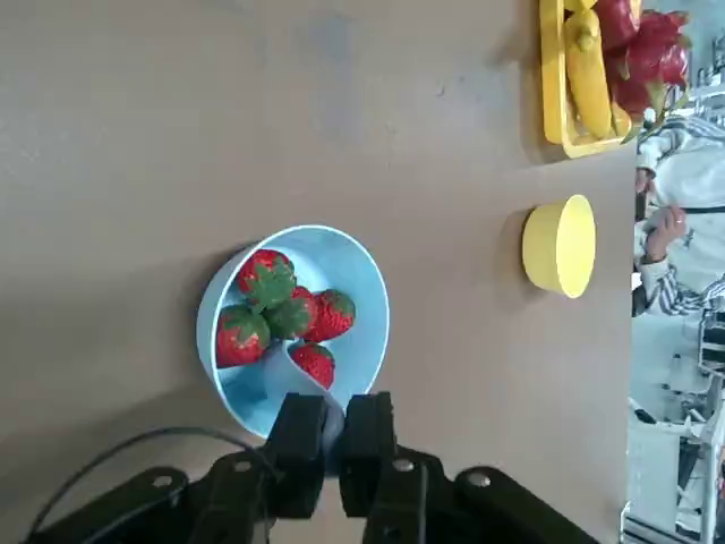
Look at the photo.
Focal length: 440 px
How far from the camera would you say the spot at (x=445, y=377) is, in meters?
Answer:
roughly 0.420 m
How far from the camera would you say the spot at (x=613, y=171) is, in meters?
Answer:
roughly 0.707 m
How far from the camera would you say the strawberries @ (x=283, y=312) is, in meters?
Answer:
roughly 0.245 m
How far from the camera would you say the spot at (x=471, y=51) is, in meters?
Answer:
roughly 0.409 m
